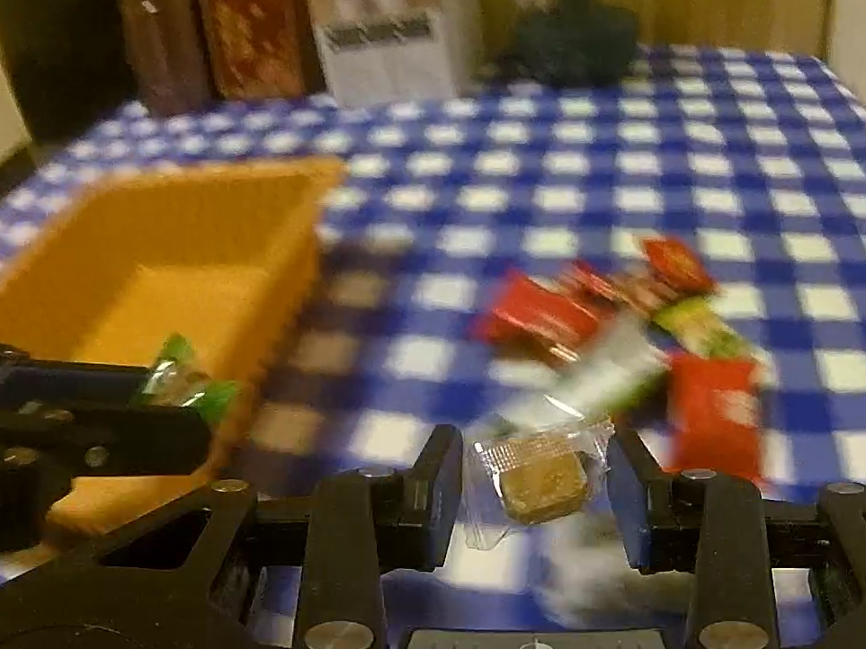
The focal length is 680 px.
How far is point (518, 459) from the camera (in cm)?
12.9
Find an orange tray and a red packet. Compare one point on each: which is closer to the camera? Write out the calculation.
Orange tray: pixel (209, 255), depth ≈ 42.4 cm
Red packet: pixel (714, 413), depth ≈ 26.6 cm
Compare the depths: 26.6 < 42.4
Closer to the camera: red packet
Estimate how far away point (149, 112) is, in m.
0.676
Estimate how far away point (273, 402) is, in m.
0.321
